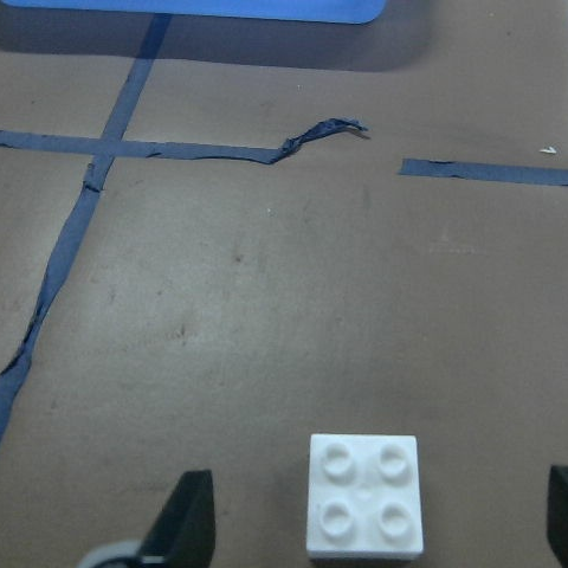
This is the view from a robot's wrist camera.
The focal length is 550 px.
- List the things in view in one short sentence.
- There is a white studded block, strips of blue tape, part of a blue object at the top, a tiny white scrap, and dark gripper fingers over a brown surface.
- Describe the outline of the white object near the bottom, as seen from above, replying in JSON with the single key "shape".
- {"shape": "roughly square"}
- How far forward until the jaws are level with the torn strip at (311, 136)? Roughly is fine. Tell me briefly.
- Estimated 11 cm.
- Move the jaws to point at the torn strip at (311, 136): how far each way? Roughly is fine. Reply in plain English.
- Needs 2 cm to the left and 12 cm up to point at the torn strip at (311, 136).
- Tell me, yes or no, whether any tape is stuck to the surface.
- Yes, there is tape.
